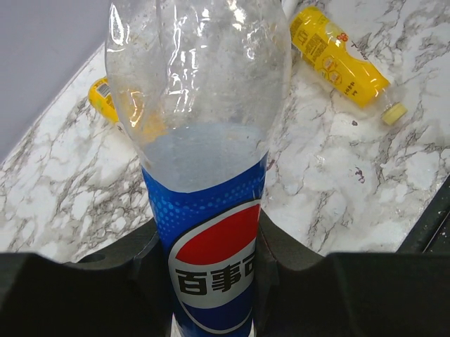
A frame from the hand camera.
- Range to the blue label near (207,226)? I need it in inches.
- Approx. 3.2 in
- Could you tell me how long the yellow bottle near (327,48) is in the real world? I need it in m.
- Approx. 0.215 m
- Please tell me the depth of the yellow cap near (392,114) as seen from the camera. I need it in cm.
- Approx. 37.8 cm
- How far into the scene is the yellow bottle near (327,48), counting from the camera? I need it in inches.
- Approx. 15.7 in
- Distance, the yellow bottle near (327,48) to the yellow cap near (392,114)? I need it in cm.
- Approx. 13.1 cm
